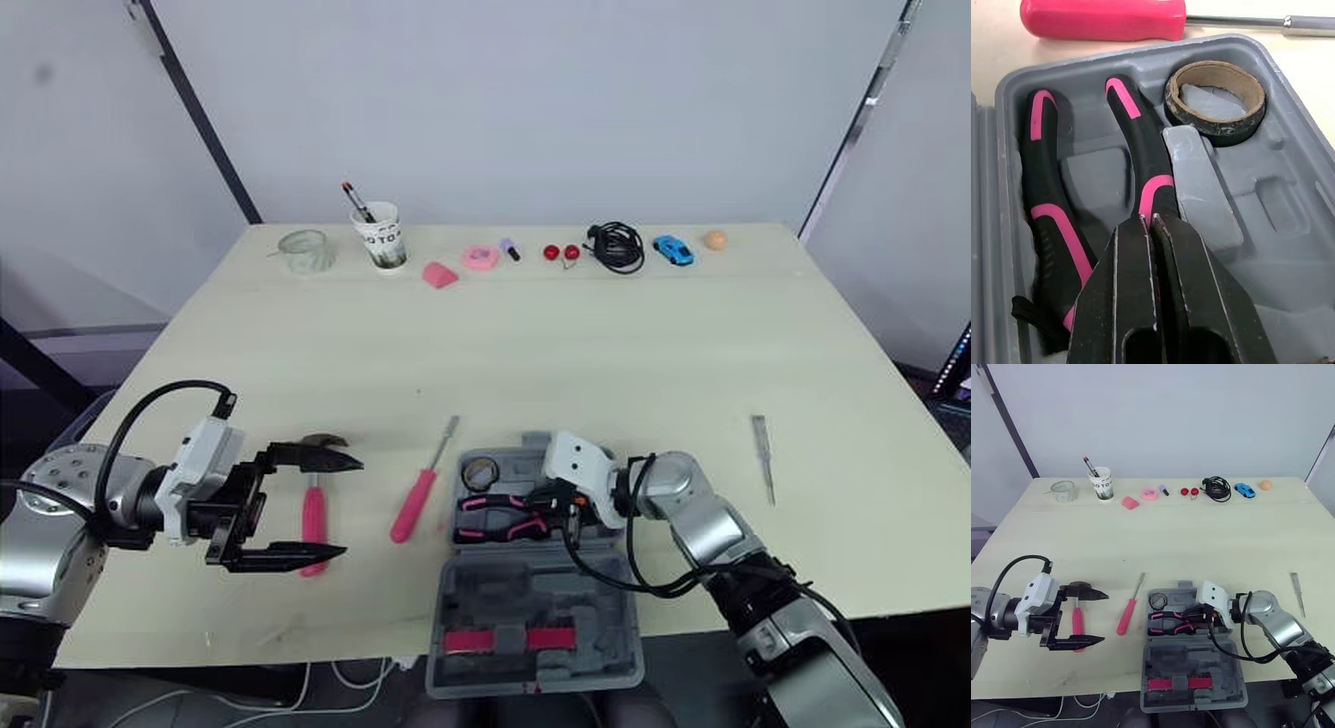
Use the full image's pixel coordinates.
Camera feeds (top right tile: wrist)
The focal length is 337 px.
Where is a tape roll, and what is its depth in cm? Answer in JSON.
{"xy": [1216, 100], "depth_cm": 13.5}
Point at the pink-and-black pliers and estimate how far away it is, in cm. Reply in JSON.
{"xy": [1049, 224], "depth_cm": 10.6}
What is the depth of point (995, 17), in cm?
17.9
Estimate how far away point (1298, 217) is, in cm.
11.3
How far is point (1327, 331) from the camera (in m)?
0.088
